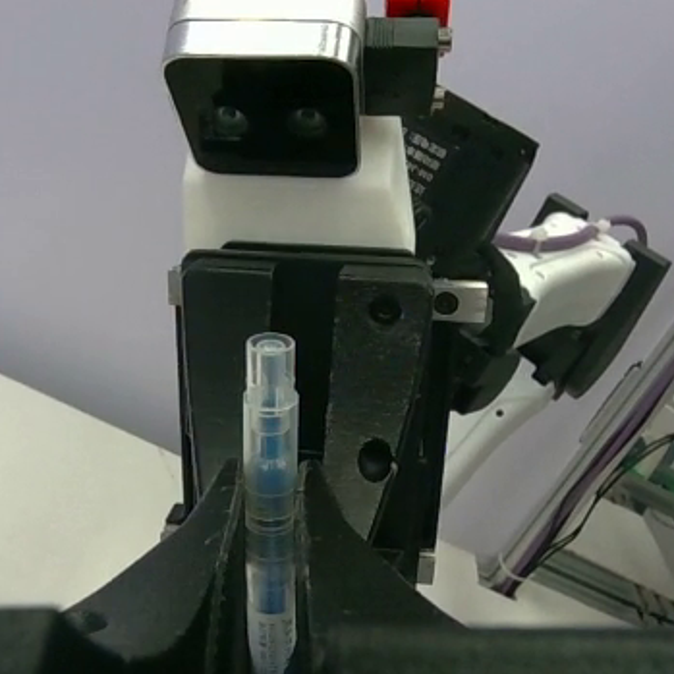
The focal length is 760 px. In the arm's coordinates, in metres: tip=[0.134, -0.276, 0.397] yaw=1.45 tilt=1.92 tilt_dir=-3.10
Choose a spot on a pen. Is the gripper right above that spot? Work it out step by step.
Pen: at (265, 439)
Spot straight below the gripper: below the picture
Gap right in the picture ≈ -0.009 m
Gap up in the picture ≈ -0.011 m (as if seen from straight overhead; perspective puts the point's pixel above the landing spot)
Picture right, in the arm's axes = (cos(yaw), sin(yaw)) = (cos(1.45), sin(1.45)) = (0.121, 0.993)
Picture up, in the arm's axes = (-sin(yaw), cos(yaw)) = (-0.993, 0.121)
Move = gap right × picture right + gap up × picture up = -0.009 × (0.121, 0.993) + (-0.011) × (-0.993, 0.121) = (0.010, -0.010) m
Goal = tip + move = (0.134, -0.276) + (0.010, -0.010) = (0.144, -0.286) m
Length of the move = √(0.010² + (-0.010)²) = 0.014 m
Lined up (within 0.02 m)? 0.014 < 0.02, so yes
